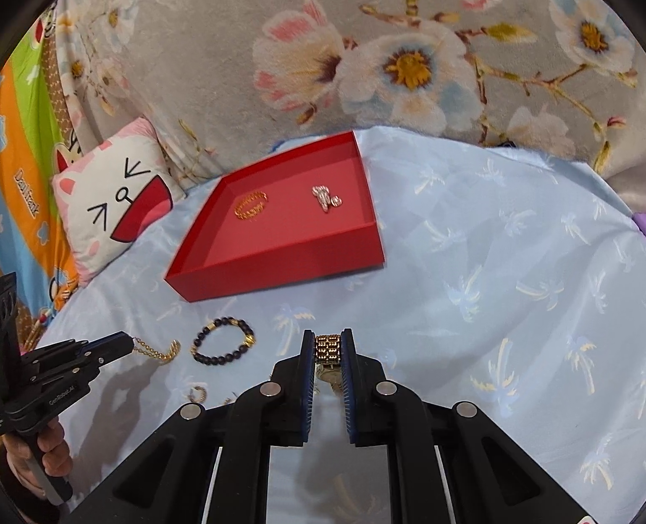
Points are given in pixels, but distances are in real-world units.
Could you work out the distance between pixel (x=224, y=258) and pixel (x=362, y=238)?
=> 8.1 inches
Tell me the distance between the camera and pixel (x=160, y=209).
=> The camera is 21.2 inches from pixel (x=160, y=209).
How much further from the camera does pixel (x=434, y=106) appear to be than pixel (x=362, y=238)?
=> Looks like 4.1 inches.
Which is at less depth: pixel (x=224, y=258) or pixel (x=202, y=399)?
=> Pixel (x=202, y=399), by the look of it.
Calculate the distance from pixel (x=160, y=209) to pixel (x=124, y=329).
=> It's about 13.8 inches.
